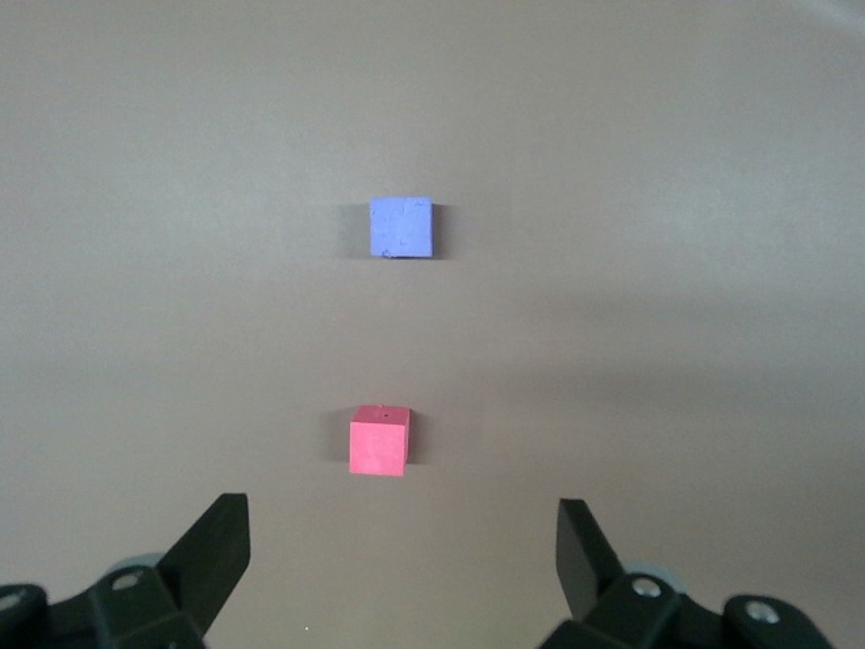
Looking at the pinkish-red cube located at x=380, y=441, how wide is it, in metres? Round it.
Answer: Roughly 0.06 m.
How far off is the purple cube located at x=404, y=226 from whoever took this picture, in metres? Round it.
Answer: 0.53 m from the camera.
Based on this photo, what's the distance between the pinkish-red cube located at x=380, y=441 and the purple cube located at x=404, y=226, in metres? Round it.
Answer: They're about 0.23 m apart.
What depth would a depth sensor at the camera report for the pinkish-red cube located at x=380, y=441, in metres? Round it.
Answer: It's 0.57 m away.
